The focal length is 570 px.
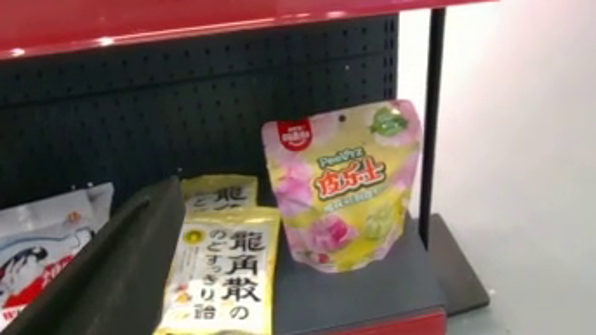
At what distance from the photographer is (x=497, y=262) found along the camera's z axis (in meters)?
1.318

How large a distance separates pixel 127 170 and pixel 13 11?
19.37 inches

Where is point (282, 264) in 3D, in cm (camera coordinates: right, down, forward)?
(-1.7, 12.3, 71.3)

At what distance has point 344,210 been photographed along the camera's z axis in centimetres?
64.4

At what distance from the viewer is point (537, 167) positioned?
1548mm

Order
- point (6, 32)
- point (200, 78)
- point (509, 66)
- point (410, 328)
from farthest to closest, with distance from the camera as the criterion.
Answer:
point (509, 66)
point (200, 78)
point (410, 328)
point (6, 32)

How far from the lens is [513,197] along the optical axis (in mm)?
1471

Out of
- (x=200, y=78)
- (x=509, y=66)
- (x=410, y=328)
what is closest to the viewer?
(x=410, y=328)

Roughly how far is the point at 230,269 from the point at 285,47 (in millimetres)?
292

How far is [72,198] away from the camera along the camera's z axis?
2.481 feet

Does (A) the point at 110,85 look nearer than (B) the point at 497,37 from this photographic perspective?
Yes

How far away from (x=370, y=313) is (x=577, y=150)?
3.989ft

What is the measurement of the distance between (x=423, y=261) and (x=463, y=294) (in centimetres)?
59.6

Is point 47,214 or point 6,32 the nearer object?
point 6,32

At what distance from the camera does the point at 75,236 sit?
2.342 ft

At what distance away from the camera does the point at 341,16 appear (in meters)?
0.375

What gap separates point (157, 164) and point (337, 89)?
0.897ft

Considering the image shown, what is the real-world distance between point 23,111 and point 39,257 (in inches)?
7.34

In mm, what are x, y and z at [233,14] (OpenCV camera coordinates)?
(-37, -92, 365)

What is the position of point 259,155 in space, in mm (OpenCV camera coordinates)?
(-51, -15, 845)

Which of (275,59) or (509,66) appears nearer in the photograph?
(275,59)

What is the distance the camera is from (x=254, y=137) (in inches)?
32.60

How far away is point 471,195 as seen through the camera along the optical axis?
1485 millimetres
